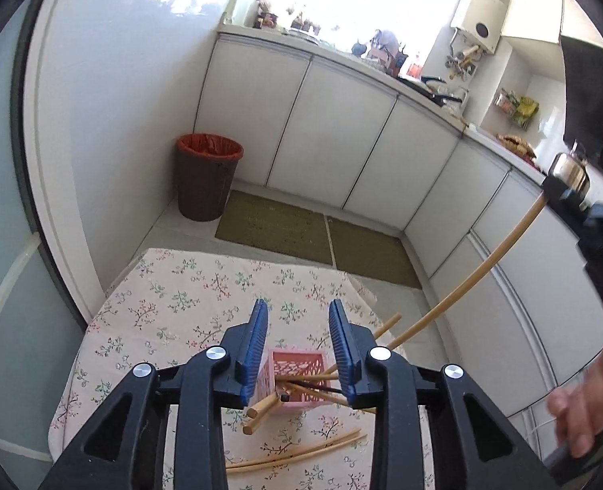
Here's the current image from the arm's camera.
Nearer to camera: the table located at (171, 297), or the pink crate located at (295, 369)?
The pink crate
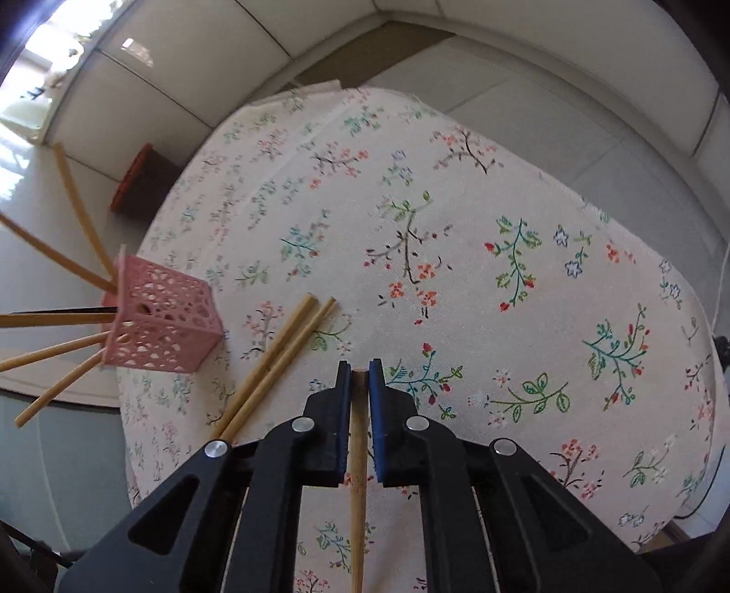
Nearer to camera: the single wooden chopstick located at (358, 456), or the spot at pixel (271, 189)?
The single wooden chopstick located at (358, 456)
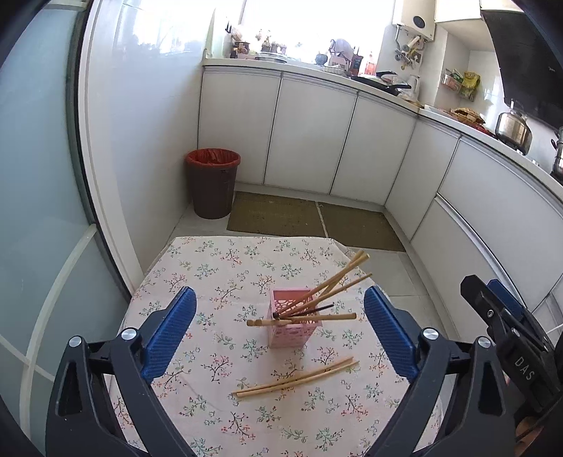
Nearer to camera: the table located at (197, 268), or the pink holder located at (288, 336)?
The pink holder
